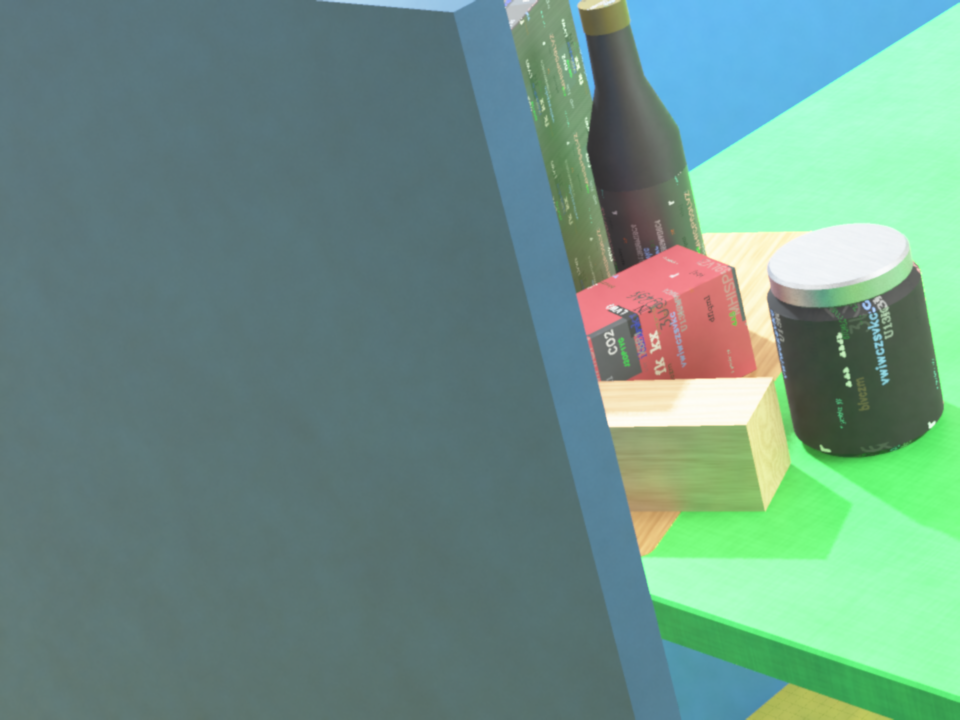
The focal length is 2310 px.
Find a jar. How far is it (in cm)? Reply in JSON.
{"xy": [854, 340], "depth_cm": 127.7}
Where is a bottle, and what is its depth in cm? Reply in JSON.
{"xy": [634, 147], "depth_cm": 143.5}
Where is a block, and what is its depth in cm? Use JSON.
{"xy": [697, 443], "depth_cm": 128.3}
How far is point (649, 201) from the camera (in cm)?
144.9
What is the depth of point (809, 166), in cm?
171.6
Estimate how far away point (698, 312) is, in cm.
140.7
